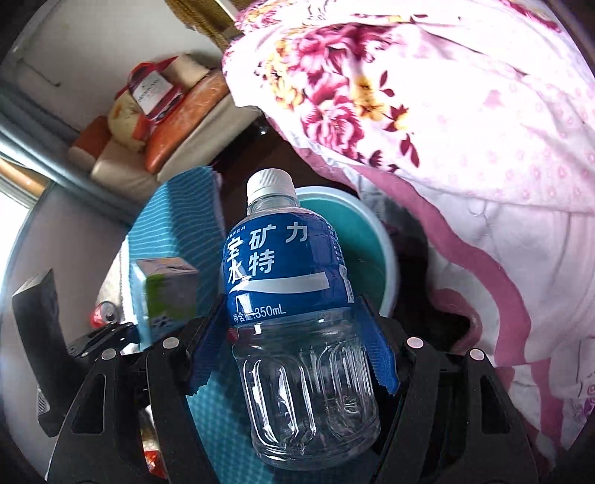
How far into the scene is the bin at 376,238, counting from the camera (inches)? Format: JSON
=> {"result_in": 9.4}
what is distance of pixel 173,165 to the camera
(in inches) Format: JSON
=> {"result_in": 40.2}
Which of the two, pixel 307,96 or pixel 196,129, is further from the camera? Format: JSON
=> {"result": "pixel 196,129"}
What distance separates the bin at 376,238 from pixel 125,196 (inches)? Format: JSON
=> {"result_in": 49.5}
